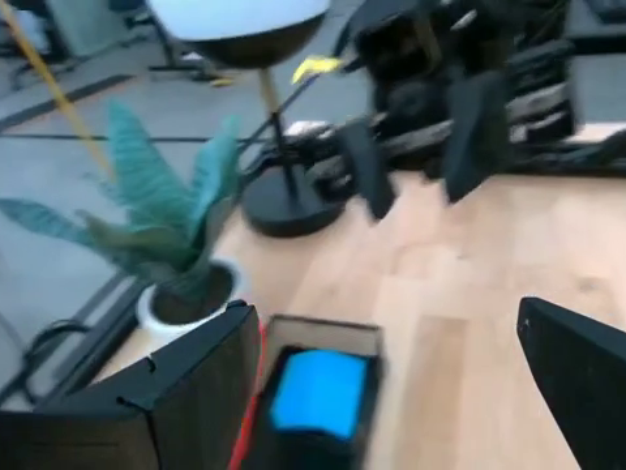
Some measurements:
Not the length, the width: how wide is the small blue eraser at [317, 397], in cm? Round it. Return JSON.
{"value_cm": 7}
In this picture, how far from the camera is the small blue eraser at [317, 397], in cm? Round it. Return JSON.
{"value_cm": 35}
